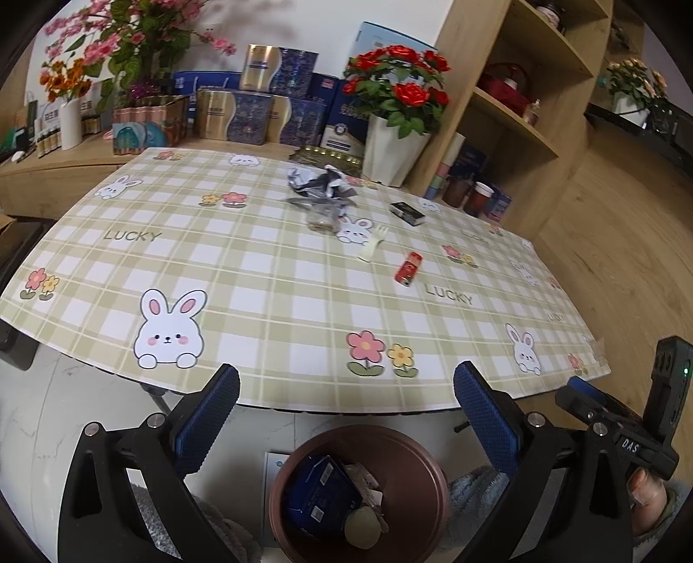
(1) which is deeper pixel 423,298 or pixel 457,196
Return JSON.
Solution: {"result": "pixel 457,196"}
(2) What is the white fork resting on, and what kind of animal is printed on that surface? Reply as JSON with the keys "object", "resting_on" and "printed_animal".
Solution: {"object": "white fork", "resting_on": "checked tablecloth", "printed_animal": "rabbit"}
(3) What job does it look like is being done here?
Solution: Probably clearing rubbish off the table into the bin
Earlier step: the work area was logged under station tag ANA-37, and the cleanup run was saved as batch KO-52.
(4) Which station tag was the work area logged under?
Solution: Station tag ANA-37
(5) distance from camera to the tabletop @ 269,303? Answer in m. Return JSON.
Solution: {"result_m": 0.269}
(6) Need to know the nearer one: the red wrapper @ 408,267 or pixel 501,218. Return JSON.
Solution: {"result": "red wrapper @ 408,267"}
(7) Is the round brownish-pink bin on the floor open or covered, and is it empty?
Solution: The bin is open and has some rubbish in it.
